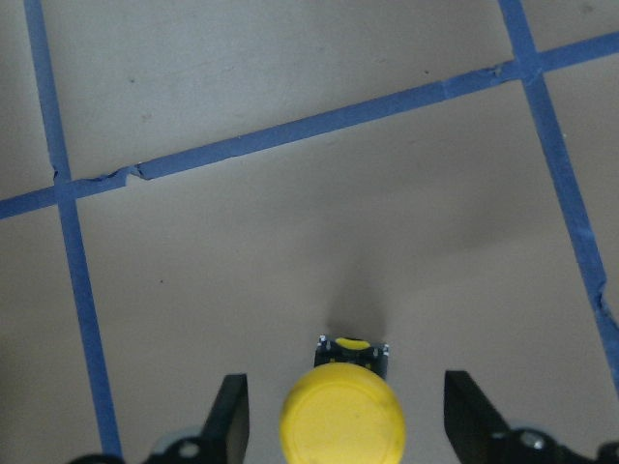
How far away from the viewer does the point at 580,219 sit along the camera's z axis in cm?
20.2

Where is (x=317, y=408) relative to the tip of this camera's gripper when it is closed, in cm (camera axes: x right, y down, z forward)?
(-0.9, 0.7, 0.4)

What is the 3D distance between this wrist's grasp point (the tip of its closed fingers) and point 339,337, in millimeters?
53

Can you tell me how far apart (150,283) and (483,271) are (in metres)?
0.16

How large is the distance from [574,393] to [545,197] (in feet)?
0.29

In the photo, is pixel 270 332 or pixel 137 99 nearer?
pixel 270 332

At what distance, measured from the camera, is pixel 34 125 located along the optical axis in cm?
24.5

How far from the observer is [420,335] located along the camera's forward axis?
20.8 cm

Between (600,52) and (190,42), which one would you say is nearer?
(600,52)

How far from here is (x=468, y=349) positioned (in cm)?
20.4

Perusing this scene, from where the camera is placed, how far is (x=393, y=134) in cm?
21.7

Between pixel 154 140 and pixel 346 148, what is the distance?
0.329 feet

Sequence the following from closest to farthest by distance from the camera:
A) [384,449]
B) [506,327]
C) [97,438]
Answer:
[384,449]
[506,327]
[97,438]

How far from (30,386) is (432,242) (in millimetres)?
217

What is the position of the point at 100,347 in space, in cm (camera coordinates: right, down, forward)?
(-10.8, 5.9, 22.9)

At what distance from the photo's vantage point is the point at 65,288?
0.768ft

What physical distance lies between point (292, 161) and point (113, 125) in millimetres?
99

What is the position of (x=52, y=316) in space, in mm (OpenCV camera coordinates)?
(-135, 44, 234)

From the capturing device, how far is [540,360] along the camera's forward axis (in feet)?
0.66

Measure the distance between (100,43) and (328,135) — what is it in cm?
13.7

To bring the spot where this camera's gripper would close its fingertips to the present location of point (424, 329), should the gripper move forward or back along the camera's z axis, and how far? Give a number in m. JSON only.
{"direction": "forward", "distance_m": 0.047}

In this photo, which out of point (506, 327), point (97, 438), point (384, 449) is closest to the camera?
point (384, 449)

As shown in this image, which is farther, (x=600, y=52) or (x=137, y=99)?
(x=137, y=99)

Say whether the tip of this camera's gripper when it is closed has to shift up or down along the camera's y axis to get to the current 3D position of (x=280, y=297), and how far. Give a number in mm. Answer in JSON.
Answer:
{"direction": "up", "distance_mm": 26}

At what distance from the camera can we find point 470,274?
207mm

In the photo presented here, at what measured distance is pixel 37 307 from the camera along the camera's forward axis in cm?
23.6

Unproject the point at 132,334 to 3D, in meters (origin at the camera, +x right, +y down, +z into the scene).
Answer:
(-0.091, 0.052, 0.227)
